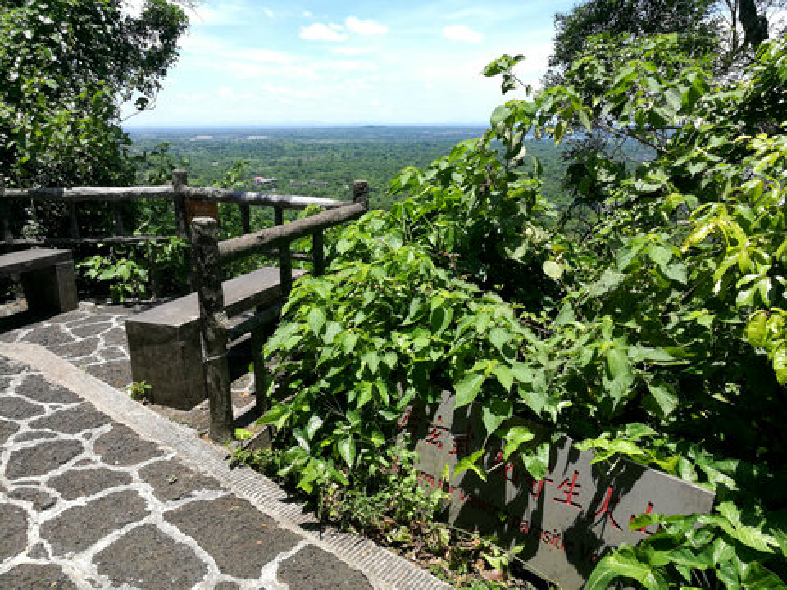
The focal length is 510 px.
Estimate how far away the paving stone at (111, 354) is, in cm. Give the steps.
Endpoints: (98, 354), (128, 352)
True size ≈ 26.3 cm
Apparent size = √((128 - 98)² + (354 - 352)²) = 30 px
Distance from the camera = focal length × true size / apparent size = 510 × 26.3 / 30 = 447.1 cm
